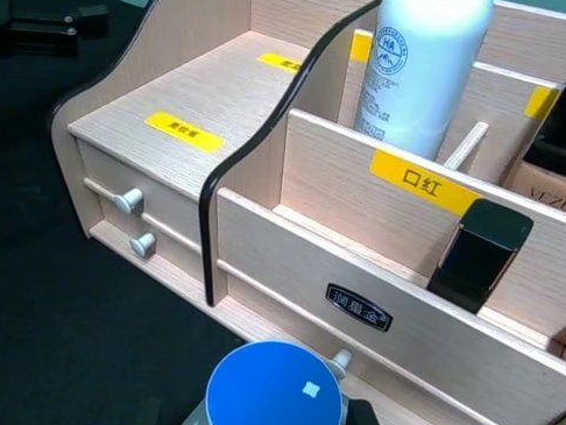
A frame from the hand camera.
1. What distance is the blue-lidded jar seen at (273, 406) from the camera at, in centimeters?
About 17.7 centimeters
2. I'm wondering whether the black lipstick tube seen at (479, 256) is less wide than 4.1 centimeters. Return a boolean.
True
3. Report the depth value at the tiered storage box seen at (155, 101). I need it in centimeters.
About 27.5 centimeters
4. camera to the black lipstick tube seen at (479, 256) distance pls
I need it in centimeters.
About 15.0 centimeters
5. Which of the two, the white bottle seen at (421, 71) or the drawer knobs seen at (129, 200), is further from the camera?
The drawer knobs
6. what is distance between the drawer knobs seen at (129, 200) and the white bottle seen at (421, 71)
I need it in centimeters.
About 15.4 centimeters
